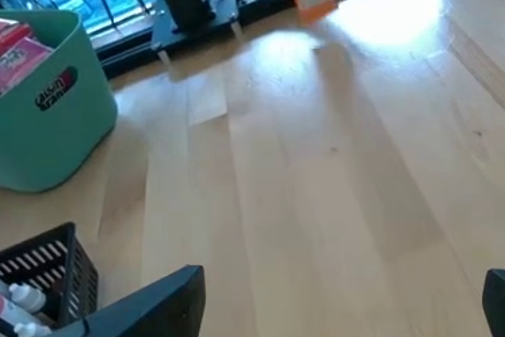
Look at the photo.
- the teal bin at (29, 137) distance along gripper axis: 32.7 cm
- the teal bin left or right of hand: left
